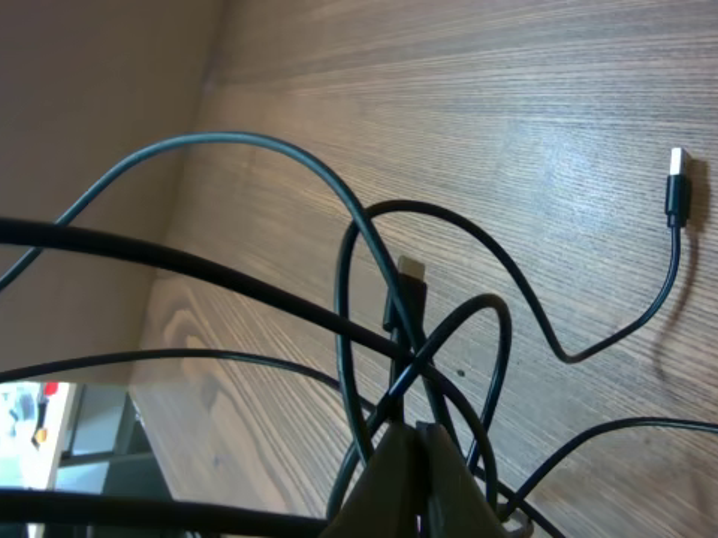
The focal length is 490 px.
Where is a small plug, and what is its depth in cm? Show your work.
Position in the image: (678, 181)
Endpoints: (678, 148), (678, 226)
Size in the image = 226 - 148 = 78 px
True size: about 3.6 cm
Distance = focal length * true size / size in the image = 490 * 3.6 / 78 = 22.6 cm
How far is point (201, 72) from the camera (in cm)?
74.0
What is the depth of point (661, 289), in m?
0.219
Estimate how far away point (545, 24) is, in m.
0.286
